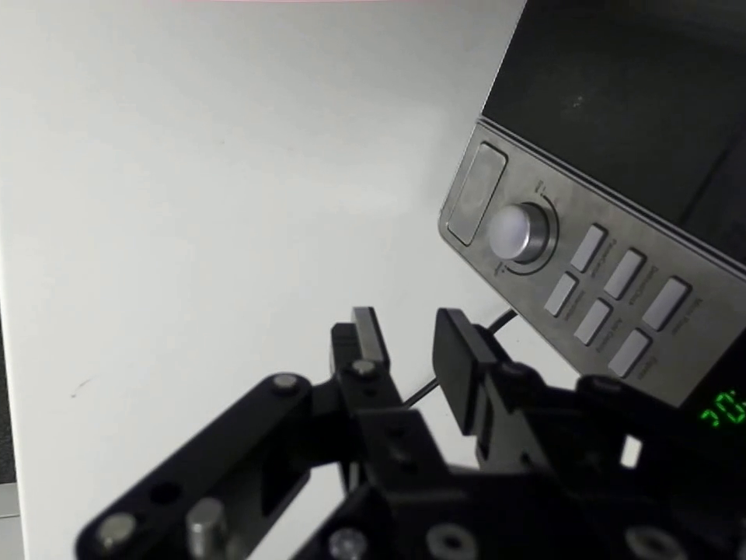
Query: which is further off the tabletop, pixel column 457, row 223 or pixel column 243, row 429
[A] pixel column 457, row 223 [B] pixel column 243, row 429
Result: B
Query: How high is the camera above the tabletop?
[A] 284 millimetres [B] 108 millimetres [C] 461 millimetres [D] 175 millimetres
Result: A
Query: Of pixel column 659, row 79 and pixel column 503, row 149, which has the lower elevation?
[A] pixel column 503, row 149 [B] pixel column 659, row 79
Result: A
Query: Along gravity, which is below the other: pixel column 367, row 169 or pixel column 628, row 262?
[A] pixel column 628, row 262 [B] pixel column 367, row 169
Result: B
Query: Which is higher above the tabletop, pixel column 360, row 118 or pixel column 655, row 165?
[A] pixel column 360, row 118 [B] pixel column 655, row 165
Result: B
